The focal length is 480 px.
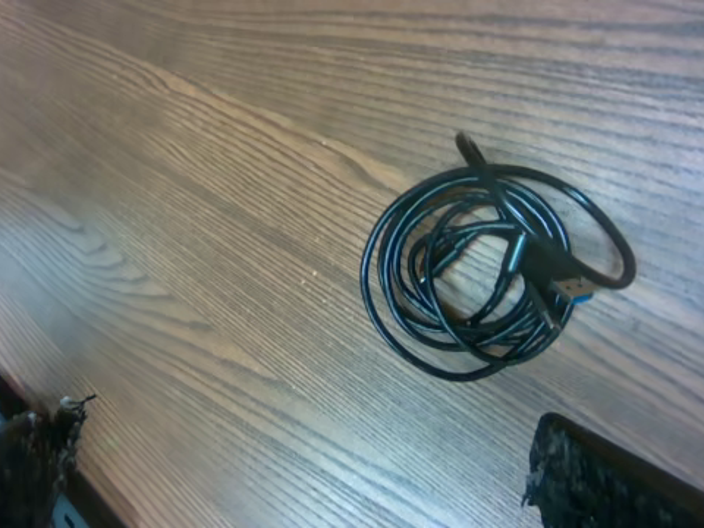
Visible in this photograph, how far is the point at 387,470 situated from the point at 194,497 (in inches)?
6.64

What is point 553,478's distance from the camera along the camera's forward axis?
92mm

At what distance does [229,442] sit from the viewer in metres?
0.348

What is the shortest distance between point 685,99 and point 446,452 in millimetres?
218

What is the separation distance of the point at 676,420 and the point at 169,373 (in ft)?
1.086

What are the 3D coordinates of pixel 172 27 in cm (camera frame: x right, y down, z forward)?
(-15.0, -19.8, 38.1)

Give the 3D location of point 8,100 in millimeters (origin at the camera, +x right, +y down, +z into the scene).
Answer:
(-379, -181, 483)

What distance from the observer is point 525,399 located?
0.267 m

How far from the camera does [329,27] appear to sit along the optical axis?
32.0cm

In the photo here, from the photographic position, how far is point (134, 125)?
0.397m

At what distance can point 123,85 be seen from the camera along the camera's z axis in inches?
15.92

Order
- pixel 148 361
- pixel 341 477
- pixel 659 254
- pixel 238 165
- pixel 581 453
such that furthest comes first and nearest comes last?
1. pixel 148 361
2. pixel 238 165
3. pixel 341 477
4. pixel 659 254
5. pixel 581 453

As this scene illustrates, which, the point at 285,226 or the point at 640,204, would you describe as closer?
the point at 640,204

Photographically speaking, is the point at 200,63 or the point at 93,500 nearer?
the point at 200,63

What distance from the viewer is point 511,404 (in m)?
0.270

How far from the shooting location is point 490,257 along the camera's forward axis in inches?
10.82

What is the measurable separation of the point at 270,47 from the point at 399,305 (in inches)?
8.18

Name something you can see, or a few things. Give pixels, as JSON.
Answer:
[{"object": "coiled cables", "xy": [481, 279]}]
